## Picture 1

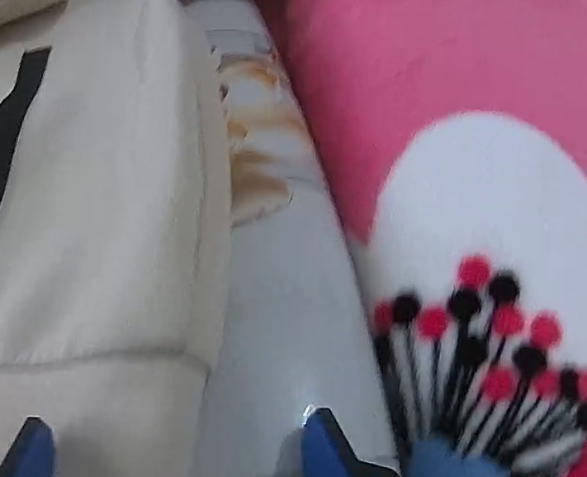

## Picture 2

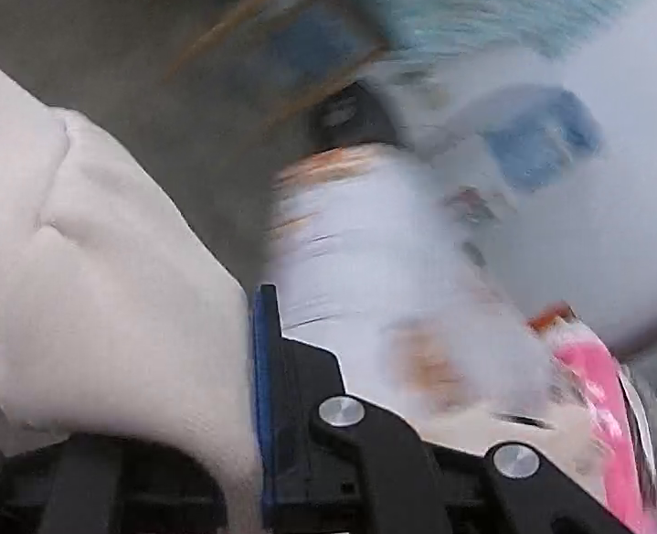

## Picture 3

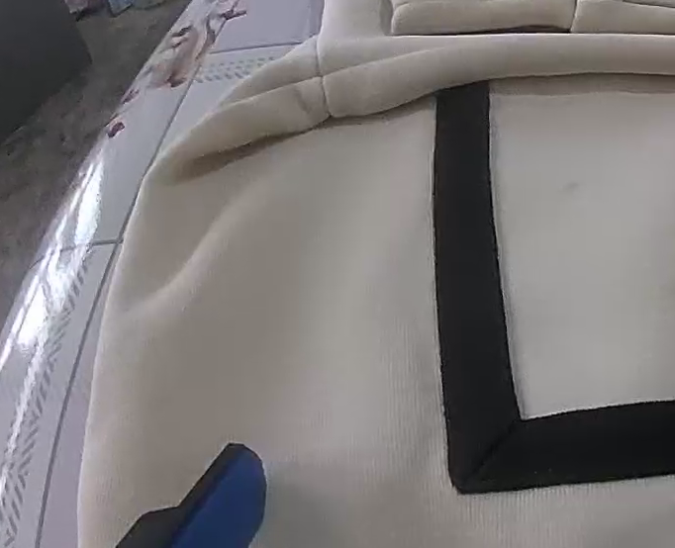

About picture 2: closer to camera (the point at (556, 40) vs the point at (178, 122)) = point at (178, 122)
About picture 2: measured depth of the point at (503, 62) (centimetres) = 188.4
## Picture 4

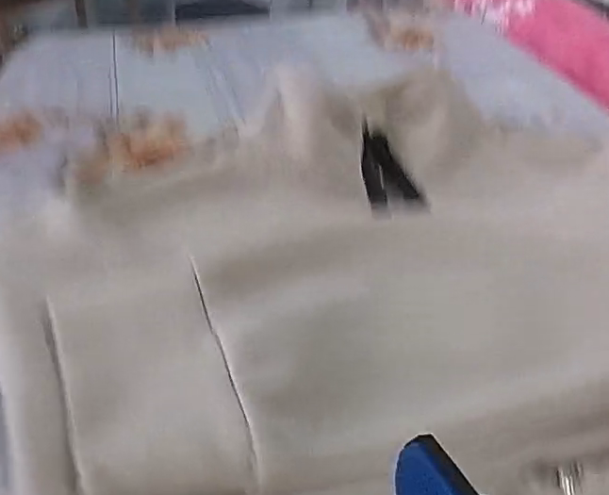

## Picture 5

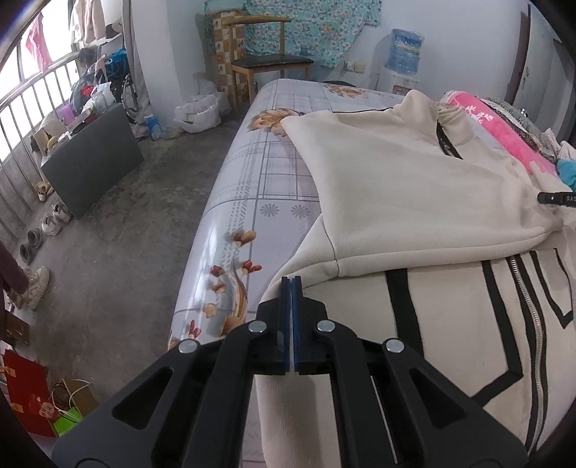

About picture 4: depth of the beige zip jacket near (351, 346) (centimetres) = 25.3
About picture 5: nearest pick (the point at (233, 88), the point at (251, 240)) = point at (251, 240)
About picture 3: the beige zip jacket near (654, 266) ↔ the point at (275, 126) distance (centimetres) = 11.6
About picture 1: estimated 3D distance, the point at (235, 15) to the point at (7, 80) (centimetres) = 11.9
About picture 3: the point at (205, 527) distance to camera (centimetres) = 9.2
